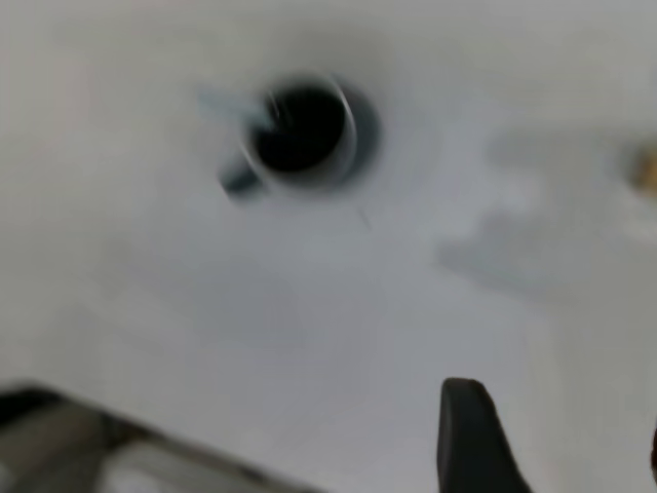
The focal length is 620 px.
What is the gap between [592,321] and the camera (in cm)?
47.6

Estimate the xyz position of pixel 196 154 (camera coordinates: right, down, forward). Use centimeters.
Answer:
(-10.8, -8.3, 53.3)

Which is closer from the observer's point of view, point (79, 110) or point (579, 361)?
point (579, 361)

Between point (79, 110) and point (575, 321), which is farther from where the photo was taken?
point (79, 110)

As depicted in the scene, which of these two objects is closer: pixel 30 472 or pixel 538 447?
pixel 538 447

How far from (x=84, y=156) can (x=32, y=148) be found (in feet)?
0.172

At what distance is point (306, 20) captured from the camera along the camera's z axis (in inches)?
19.88

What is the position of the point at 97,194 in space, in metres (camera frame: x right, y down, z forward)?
(-0.200, -0.051, 0.555)

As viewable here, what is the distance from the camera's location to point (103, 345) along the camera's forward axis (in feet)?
1.852

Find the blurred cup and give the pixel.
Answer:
[354,139]

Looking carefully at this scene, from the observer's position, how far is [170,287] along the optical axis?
547 mm

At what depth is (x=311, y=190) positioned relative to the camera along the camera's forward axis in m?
0.514

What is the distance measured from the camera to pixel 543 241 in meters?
0.479

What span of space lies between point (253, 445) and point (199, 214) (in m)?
0.205

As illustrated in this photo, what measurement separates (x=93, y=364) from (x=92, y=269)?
0.086 metres

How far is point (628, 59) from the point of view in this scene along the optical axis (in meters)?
0.456

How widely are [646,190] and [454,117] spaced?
14.9 cm

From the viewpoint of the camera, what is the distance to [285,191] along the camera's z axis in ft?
1.701
